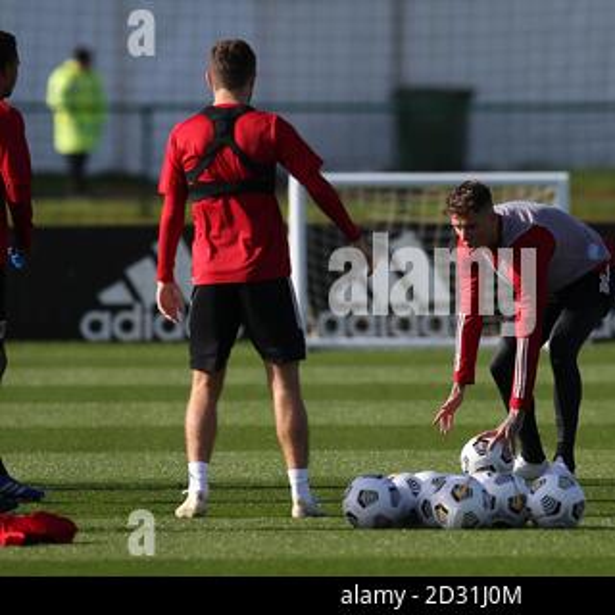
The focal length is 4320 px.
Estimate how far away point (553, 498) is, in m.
17.687
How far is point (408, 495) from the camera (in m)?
17.891
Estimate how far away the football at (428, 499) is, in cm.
1782.8
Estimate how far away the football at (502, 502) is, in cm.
1784.4
